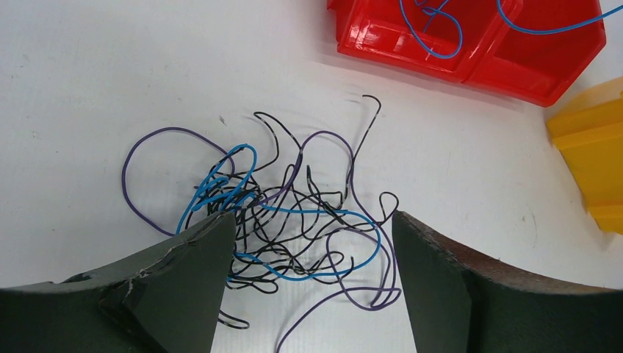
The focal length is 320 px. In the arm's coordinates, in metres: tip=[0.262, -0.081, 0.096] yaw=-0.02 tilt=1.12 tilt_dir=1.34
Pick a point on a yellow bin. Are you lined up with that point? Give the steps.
Yellow bin: at (585, 128)
Spot straight below the gripper: (270, 227)
Offset right in the picture ≈ 0.319 m
Offset up in the picture ≈ 0.104 m
Picture right, in the arm's axes = (cos(yaw), sin(yaw)) = (cos(-0.02), sin(-0.02)) = (1.000, -0.020)
Picture up, in the arm's axes = (-sin(yaw), cos(yaw)) = (0.020, 1.000)
Move = offset right · picture right + offset up · picture up = 0.319 · (1.000, -0.020) + 0.104 · (0.020, 1.000) = (0.321, 0.098) m
Goal = tip + move = (0.262, -0.081) + (0.321, 0.098) = (0.583, 0.017) m
Distance to move = √(0.321² + 0.098²) = 0.336 m
Lined up (within 0.02 m)? 0.336 ≥ 0.02, so no
